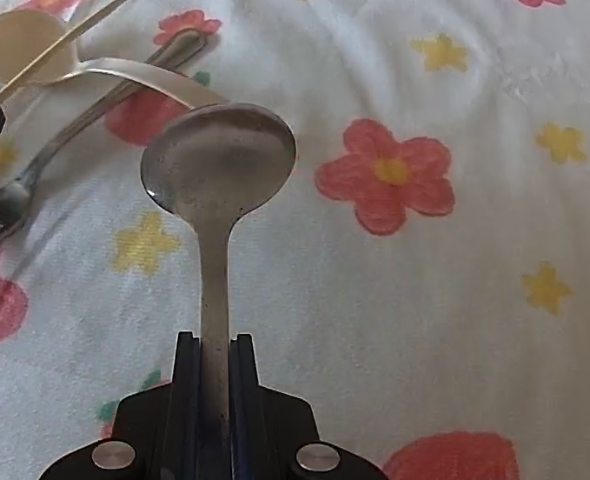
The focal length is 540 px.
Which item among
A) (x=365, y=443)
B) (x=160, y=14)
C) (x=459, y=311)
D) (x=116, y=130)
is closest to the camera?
(x=365, y=443)

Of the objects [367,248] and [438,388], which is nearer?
[438,388]

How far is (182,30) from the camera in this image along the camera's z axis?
10.34 inches

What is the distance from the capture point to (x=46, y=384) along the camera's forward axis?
0.542ft

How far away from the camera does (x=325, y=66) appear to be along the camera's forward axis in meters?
0.244

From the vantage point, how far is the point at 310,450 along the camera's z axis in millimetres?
83

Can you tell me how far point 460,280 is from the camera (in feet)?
0.606

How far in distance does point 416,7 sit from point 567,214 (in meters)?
0.143

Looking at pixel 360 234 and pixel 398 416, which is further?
pixel 360 234

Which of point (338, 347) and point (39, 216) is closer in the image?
point (338, 347)

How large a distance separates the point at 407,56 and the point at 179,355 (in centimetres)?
19.4

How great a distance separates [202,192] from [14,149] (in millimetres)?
139

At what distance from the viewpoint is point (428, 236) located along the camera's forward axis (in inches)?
7.65

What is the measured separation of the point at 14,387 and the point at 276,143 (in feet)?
0.403

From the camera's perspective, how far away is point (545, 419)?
0.157 m

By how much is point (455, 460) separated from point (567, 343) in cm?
5.9

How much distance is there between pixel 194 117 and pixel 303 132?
3.27 inches

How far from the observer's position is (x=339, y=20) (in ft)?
0.864

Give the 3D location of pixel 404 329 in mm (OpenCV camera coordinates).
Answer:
(37, 30, 176)

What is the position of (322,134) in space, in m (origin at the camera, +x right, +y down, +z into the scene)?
(0.012, -0.044, 0.221)

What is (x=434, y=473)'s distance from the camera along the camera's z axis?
15.0 centimetres

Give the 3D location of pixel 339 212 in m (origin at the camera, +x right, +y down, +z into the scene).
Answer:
(0.017, -0.010, 0.200)

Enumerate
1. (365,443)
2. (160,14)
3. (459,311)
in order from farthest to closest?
(160,14), (459,311), (365,443)
